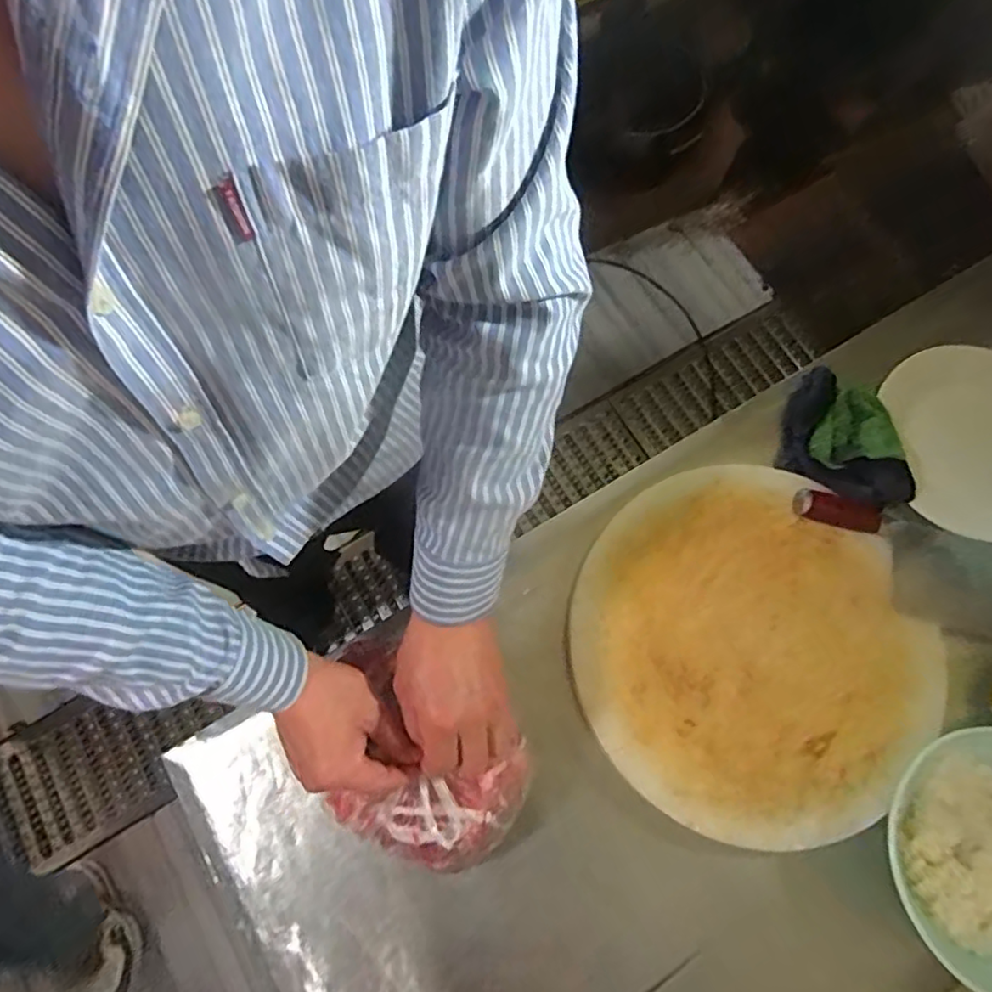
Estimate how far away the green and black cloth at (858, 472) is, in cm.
73.2
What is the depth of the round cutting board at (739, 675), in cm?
66.0
